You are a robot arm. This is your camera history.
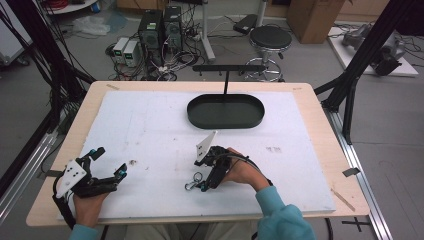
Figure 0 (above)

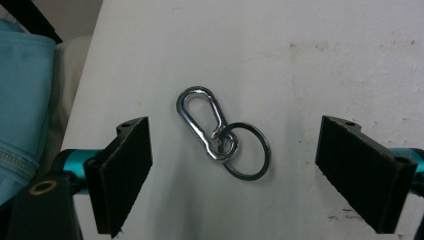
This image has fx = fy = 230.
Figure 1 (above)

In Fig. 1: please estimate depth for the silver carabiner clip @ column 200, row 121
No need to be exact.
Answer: 0.13 m
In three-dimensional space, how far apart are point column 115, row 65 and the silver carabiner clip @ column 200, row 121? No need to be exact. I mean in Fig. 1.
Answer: 0.07 m
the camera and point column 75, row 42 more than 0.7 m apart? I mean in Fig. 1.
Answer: No
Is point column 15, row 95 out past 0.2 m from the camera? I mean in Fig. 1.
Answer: Yes
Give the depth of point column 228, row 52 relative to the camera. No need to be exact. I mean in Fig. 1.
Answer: 0.14 m
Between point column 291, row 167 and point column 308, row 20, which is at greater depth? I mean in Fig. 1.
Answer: Point column 308, row 20
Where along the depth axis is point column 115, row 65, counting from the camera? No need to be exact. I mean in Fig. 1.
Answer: 0.15 m
